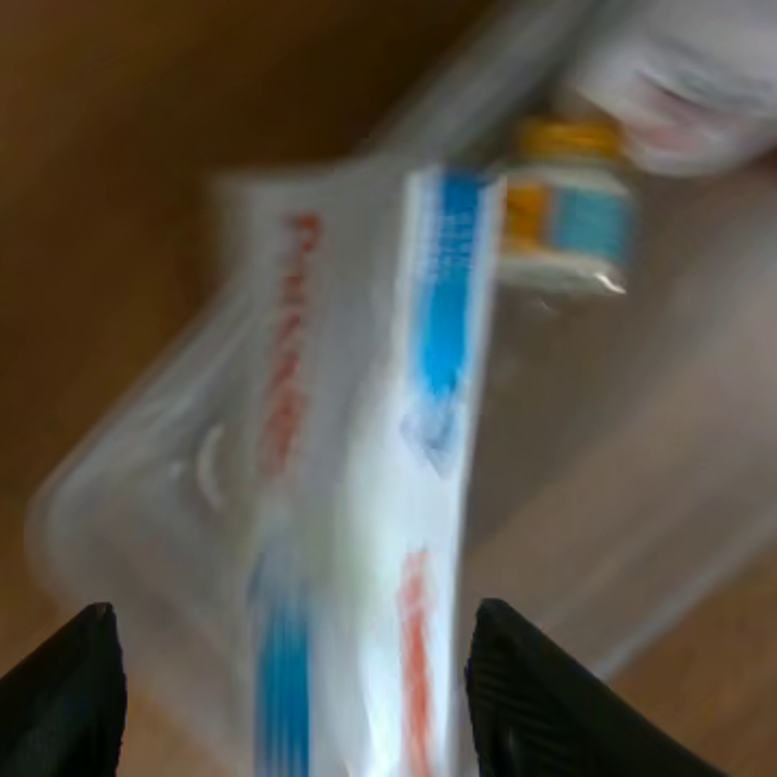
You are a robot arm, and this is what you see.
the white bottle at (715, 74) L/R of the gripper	right
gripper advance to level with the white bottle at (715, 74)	13.3 centimetres
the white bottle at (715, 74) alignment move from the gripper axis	right by 11.1 centimetres; up by 6.6 centimetres
